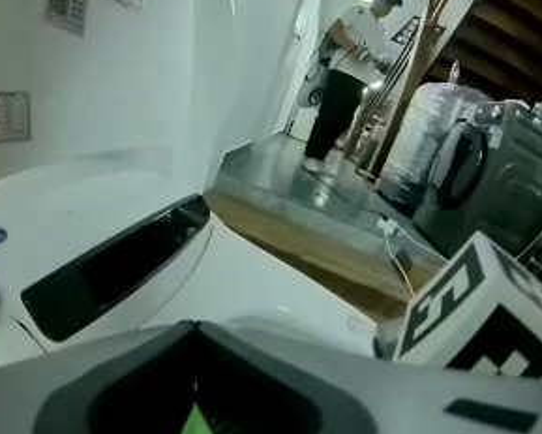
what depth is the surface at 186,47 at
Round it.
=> approx. 14 inches
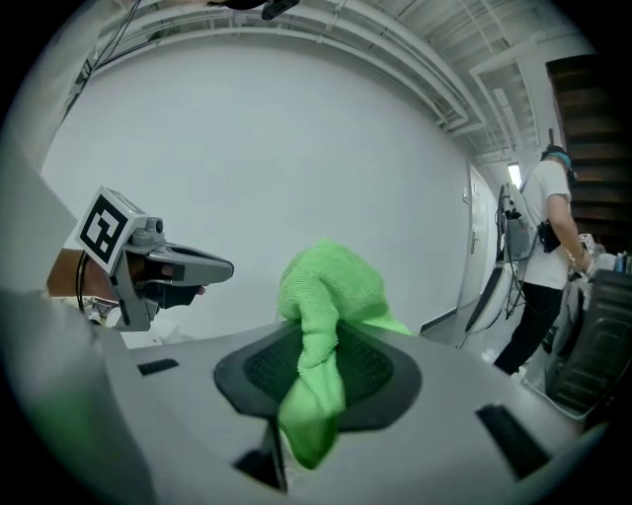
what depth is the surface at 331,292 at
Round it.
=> approx. 4 inches
